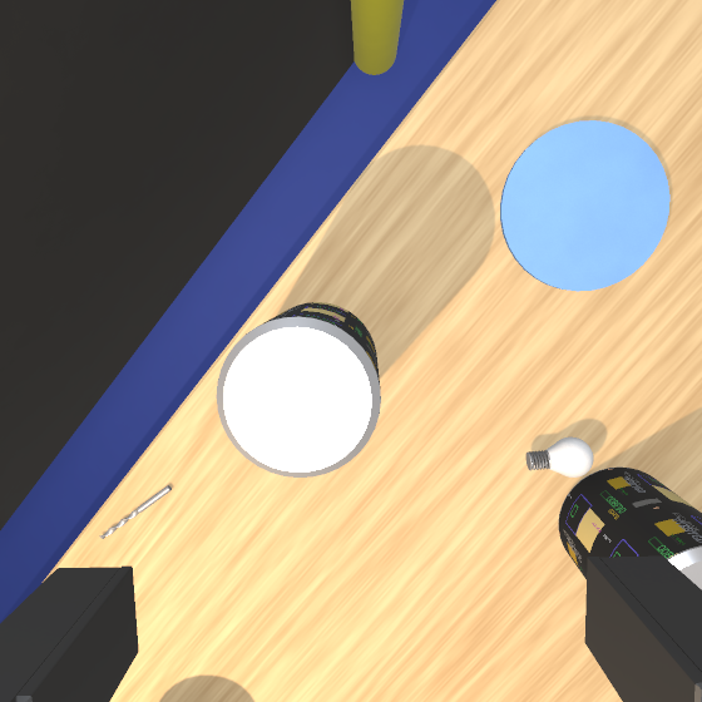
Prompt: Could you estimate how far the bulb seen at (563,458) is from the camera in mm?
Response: 341

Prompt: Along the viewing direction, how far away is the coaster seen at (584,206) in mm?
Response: 336

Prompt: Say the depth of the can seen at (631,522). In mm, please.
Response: 298

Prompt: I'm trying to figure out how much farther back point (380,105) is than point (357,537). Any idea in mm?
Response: 793

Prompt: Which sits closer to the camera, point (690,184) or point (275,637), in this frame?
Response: point (690,184)

